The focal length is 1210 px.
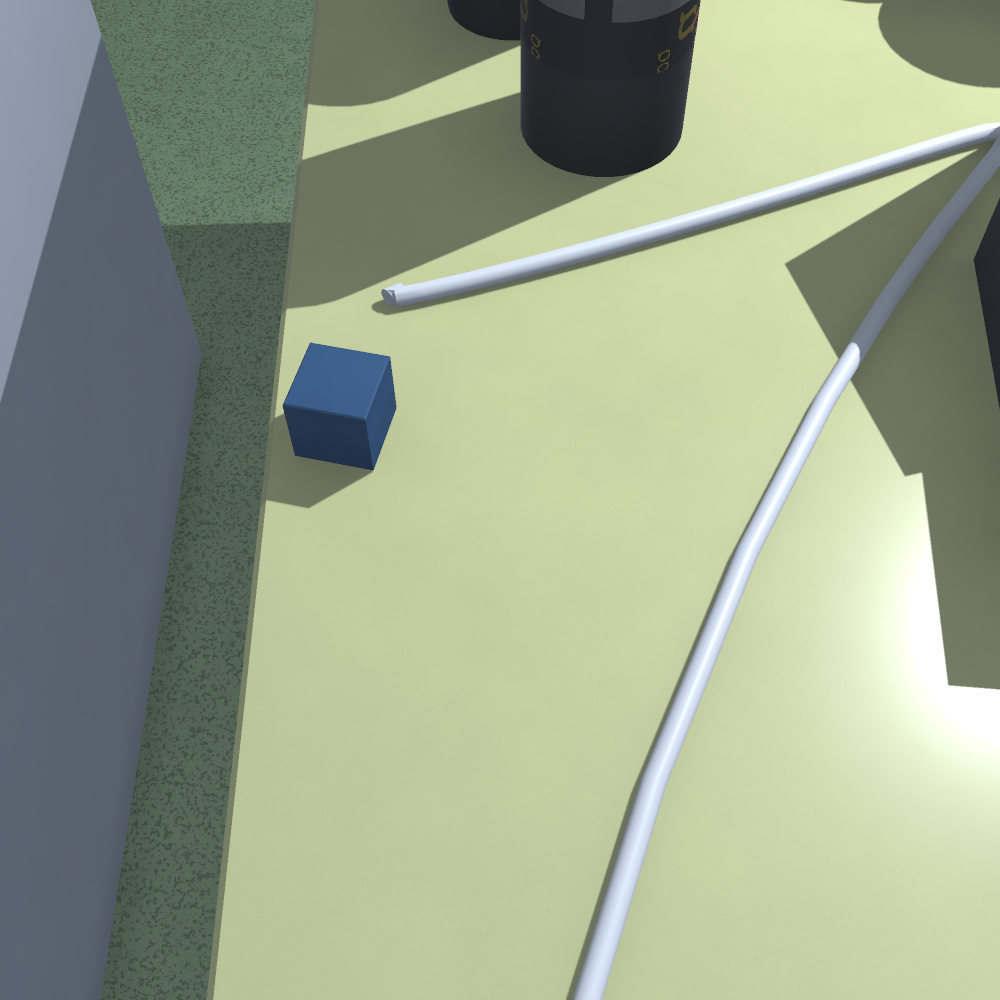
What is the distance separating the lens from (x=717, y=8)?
488 millimetres

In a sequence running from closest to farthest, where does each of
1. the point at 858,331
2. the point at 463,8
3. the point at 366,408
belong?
the point at 366,408 < the point at 858,331 < the point at 463,8

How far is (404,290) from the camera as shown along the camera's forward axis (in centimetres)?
39.1

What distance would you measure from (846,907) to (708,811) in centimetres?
3.8

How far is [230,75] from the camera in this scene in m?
1.678

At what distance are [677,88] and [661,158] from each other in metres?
0.027

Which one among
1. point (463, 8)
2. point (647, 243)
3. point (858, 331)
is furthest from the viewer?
point (463, 8)

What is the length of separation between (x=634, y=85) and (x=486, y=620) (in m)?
0.191

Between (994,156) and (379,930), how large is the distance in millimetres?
332

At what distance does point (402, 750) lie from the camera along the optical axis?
12.07 inches

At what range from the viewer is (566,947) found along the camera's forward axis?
27.9 cm

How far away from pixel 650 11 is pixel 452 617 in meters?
0.201

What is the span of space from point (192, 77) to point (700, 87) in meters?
1.384

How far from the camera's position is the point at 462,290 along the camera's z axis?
0.395m

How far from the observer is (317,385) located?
1.130ft

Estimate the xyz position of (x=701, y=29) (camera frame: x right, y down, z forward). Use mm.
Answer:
(80, -187, 480)

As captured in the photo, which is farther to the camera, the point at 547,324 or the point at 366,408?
the point at 547,324

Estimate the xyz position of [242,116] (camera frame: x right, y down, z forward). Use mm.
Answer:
(-346, -516, 1626)

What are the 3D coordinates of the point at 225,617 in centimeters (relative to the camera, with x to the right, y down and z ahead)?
(-26.9, 11.5, 118.5)

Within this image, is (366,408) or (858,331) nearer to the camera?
(366,408)

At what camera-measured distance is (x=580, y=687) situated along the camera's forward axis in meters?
0.316

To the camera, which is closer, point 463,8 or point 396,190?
point 396,190

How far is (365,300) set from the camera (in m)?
0.397
